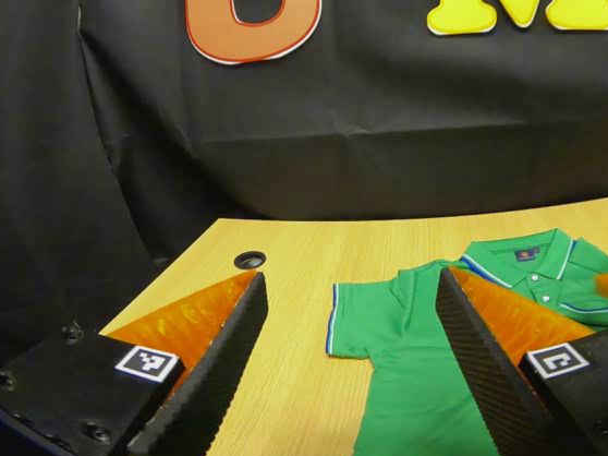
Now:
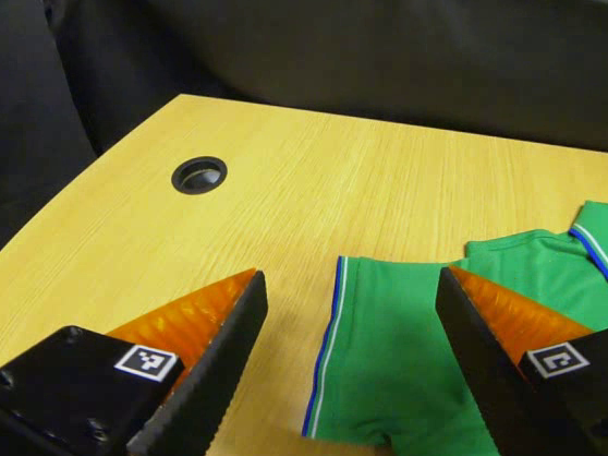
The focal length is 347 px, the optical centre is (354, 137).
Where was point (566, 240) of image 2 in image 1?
[457, 263]
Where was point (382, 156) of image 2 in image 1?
[352, 239]
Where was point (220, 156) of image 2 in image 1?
[259, 250]
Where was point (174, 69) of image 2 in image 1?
[208, 202]
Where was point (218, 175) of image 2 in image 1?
[260, 260]
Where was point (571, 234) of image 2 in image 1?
[461, 259]
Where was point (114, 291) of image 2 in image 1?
hidden
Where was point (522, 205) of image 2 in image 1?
[433, 251]
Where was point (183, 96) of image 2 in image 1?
[221, 219]
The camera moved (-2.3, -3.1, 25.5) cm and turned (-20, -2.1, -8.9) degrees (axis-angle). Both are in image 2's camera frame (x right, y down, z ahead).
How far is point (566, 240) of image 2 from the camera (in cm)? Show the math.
In image 1: (457, 263)
Lens distortion: too large to triangulate
Depth ≈ 23.3 cm
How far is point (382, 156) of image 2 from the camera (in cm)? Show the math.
In image 1: (352, 239)
Lens distortion: too large to triangulate
Depth ≈ 33.1 cm
